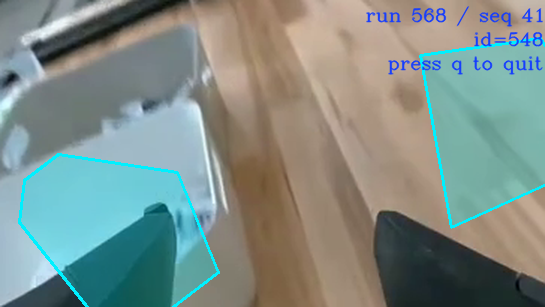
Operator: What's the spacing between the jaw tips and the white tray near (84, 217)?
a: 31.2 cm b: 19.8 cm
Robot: a: 31.2 cm
